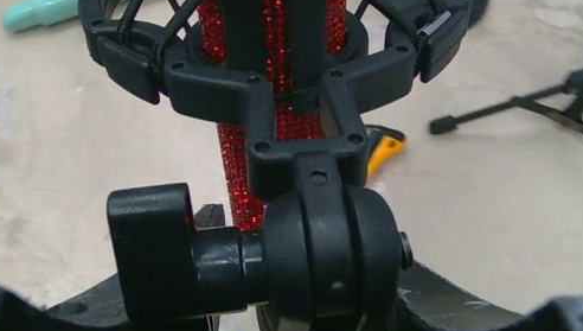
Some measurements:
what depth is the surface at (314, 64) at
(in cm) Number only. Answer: 11.9
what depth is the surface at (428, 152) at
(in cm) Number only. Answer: 42.0
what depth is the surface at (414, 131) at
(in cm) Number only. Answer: 42.9
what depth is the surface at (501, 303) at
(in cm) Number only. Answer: 36.4
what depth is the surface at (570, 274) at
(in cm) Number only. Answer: 37.0
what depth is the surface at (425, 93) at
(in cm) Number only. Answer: 44.7
